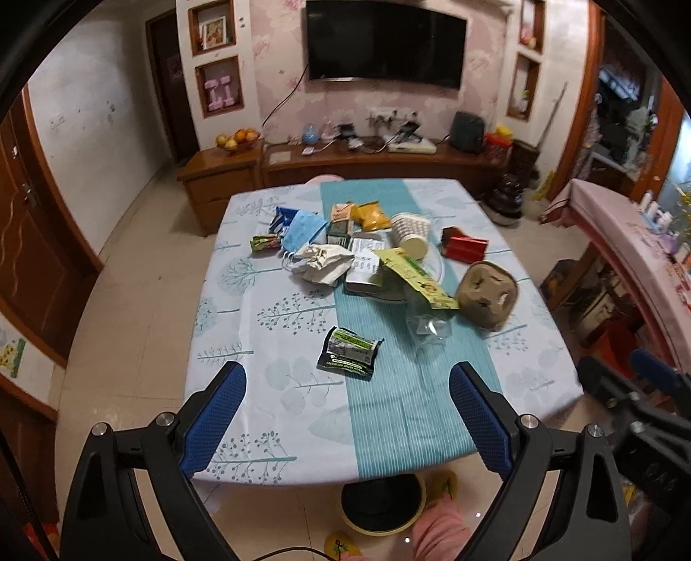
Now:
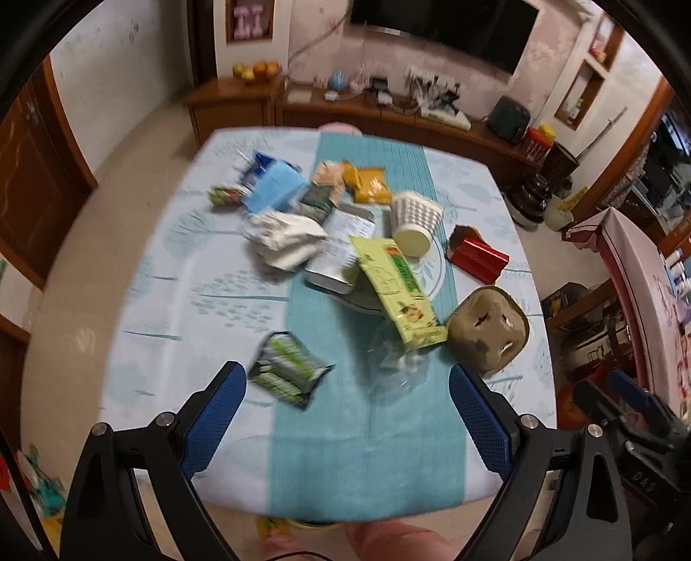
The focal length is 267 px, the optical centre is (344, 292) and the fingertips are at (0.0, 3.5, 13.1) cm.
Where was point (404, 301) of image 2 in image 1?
[421, 281]
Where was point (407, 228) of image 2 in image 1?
[408, 237]
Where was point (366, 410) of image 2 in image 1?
[416, 369]
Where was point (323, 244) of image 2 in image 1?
[352, 262]
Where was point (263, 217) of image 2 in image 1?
[304, 249]
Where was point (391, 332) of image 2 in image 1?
[416, 309]
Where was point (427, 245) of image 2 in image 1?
[425, 248]
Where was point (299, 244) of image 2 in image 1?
[336, 263]
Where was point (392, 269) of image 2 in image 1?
[406, 264]
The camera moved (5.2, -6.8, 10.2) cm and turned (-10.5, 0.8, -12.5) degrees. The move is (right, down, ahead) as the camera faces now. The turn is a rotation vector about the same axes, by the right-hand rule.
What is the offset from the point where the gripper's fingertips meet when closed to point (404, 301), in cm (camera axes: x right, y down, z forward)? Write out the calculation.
In image 1: (421, 281)
Lens distortion: small
With the camera's turn undone = (421, 281) rotated by (10.5, -0.8, 12.5) degrees = (424, 249)
Disparity in y = 249 - 301 = -52 px
Pixels from centre = 249 - 292 = -43 px
Depth = (focal length × move down - pixels from centre × move ahead) / disparity = (267 × (-6.8) - (-43) × 10.2) / (-52) = (-1815.6 - (-438.6)) / (-52) = -1377 / (-52) = 26.5 cm
Right of the camera = (x - centre x) × depth / focal length = (404 - 344) × 26.5 / 267 = 6.0 cm
Down from the camera = (y - centre y) × depth / focal length = (301 - 292) × 26.5 / 267 = 0.9 cm
From the fingertips = (right, down, depth) - fingertips = (6.0, 0.9, 26.5) - (0.0, 3.5, 13.1) = (6.0, -2.6, 13.4) cm
Would closing now pinch that exact spot? no
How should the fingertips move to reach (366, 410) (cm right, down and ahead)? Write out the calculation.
In image 1: (416, 369)
Lens distortion: small
With the camera's turn undone = (416, 369) rotated by (10.5, -0.8, 12.5) degrees = (397, 331)
Disparity in y = 331 - 410 = -79 px
Pixels from centre = 331 - 292 = 39 px
Depth = (focal length × move down - pixels from centre × move ahead) / disparity = (267 × (-6.8) - 39 × 10.2) / (-79) = (-1815.6 - 397.8) / (-79) = -2213.4 / (-79) = 28.0 cm
Right of the camera ≈ 2.5 cm
Down from the camera ≈ 13.3 cm
From the fingertips = (right, down, depth) - fingertips = (2.5, 13.3, 28.0) - (0.0, 3.5, 13.1) = (2.5, 9.8, 14.9) cm
Would closing now pinch that exact spot? no
